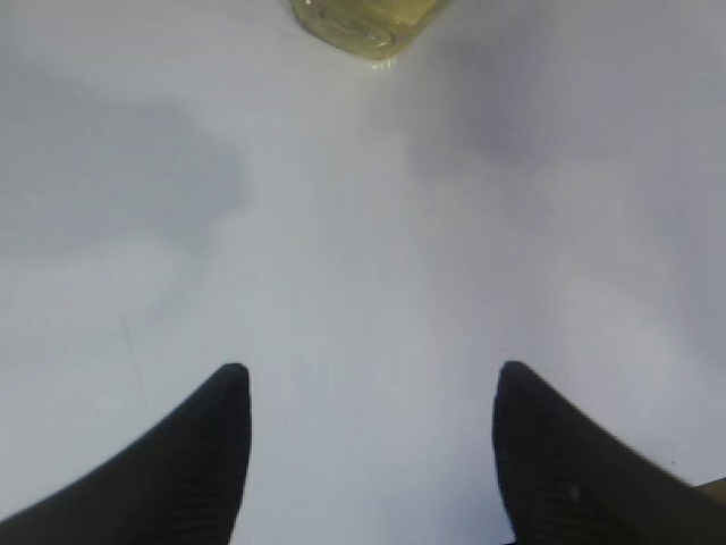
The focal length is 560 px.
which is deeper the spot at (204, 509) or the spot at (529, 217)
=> The spot at (529, 217)
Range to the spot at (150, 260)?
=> 26.0 centimetres
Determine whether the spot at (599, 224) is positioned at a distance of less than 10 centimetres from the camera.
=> No
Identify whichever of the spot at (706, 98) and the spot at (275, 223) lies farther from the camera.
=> The spot at (706, 98)
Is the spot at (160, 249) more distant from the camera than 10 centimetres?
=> Yes
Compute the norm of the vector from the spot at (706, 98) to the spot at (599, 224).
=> 9.5 centimetres
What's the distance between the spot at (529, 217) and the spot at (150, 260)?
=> 19.2 centimetres
